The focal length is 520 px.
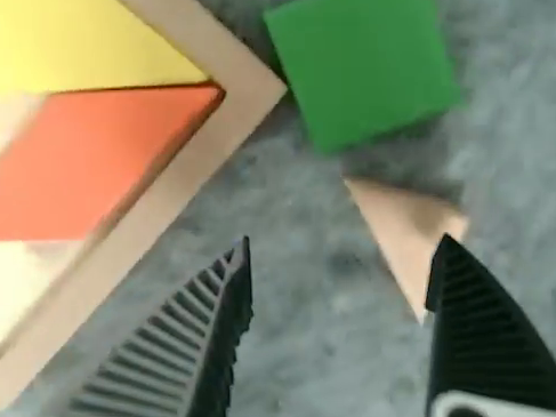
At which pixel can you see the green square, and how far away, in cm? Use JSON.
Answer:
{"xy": [364, 49], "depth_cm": 11.1}

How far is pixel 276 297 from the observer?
0.476 feet

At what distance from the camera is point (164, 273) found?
0.141 meters

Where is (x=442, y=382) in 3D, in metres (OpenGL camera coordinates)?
(0.026, -0.028, -0.084)

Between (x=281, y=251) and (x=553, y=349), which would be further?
(x=553, y=349)

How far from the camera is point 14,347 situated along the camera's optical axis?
0.136 metres

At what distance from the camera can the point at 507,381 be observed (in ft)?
0.270

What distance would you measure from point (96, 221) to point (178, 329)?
4.3cm

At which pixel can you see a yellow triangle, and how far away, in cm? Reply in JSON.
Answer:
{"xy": [43, 24], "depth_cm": 10.8}

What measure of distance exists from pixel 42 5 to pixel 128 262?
0.061 metres

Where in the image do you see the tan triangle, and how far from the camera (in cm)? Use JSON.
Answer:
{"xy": [408, 235], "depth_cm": 13.5}

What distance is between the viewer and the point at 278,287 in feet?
0.470

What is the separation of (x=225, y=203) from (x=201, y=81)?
0.033m

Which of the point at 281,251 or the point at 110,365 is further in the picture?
the point at 281,251

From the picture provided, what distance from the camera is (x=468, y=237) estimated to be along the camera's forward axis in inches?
5.51

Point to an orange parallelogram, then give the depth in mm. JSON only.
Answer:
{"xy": [89, 155], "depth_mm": 119}

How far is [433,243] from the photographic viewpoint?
135mm

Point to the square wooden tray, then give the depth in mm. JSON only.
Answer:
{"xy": [249, 93], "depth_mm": 114}

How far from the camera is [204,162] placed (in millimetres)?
121

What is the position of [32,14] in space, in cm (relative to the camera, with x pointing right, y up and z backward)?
(-5.0, 4.0, -10.7)

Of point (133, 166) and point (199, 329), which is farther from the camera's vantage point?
point (133, 166)

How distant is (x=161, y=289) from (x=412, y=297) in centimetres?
6.9
